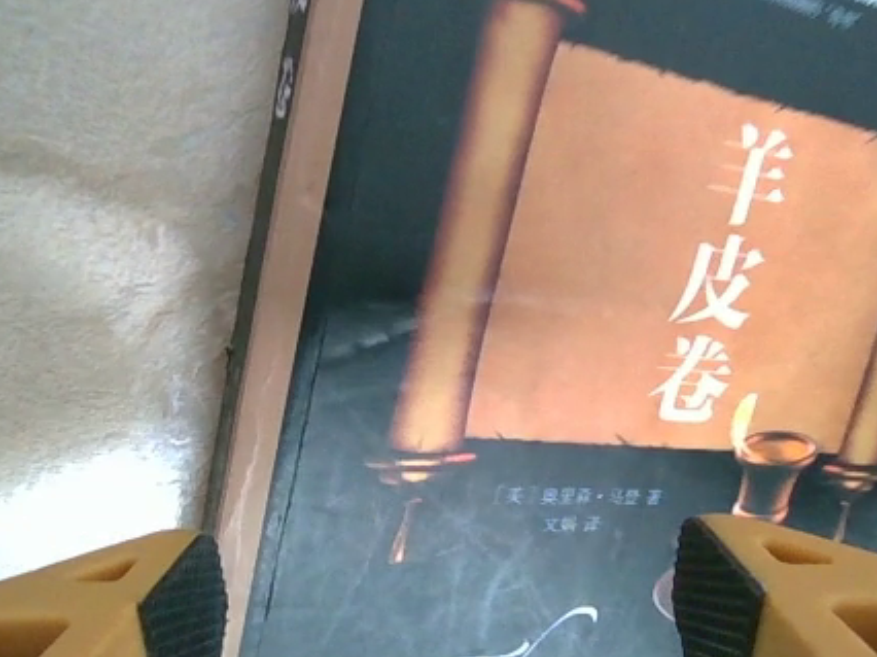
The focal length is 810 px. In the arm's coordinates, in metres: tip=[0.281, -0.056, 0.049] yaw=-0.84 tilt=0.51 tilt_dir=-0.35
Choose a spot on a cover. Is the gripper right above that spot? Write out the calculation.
Cover: pixel (402, 456)
Where the gripper would land: (374, 478)
Offset right in the image ≈ 0.004 m
Offset up in the image ≈ 0.003 m
Image right, in the arm's axes = (cos(yaw), sin(yaw)) = (cos(-0.84), sin(-0.84)) = (0.667, -0.745)
Image up, in the arm's axes = (-sin(yaw), cos(yaw)) = (0.745, 0.667)
Move = offset right × image right + offset up × image up = 0.004 × (0.667, -0.745) + 0.003 × (0.745, 0.667) = (0.005, -0.001) m
New position = tip + move = (0.281, -0.056) + (0.005, -0.001) = (0.286, -0.057) m
Distance to move = √(0.005² + (-0.001)²) = 0.005 m
Lined up (within 0.02 m)? 0.005 < 0.02, so yes
